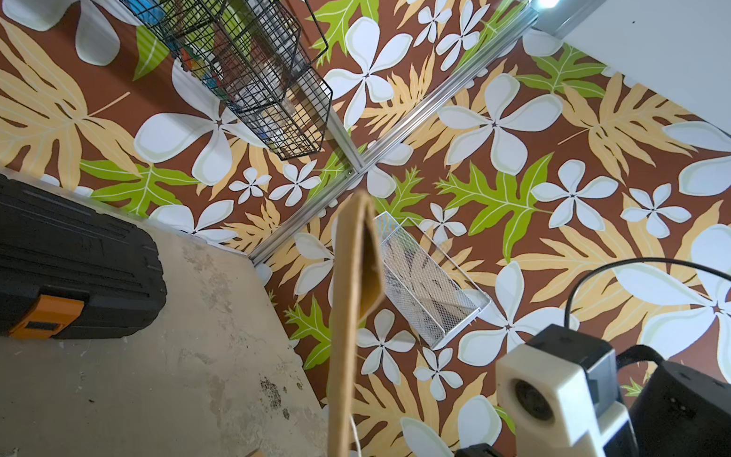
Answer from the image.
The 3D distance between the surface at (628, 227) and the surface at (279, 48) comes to 69.5 cm.
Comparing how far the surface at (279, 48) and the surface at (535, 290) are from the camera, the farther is the surface at (535, 290).
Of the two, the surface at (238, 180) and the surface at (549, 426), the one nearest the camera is the surface at (549, 426).
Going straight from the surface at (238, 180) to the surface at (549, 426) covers 63.3 cm.
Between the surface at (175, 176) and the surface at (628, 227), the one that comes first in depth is the surface at (175, 176).
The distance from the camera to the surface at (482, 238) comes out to 72.0 cm.
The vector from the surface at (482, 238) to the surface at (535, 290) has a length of 13.9 cm.
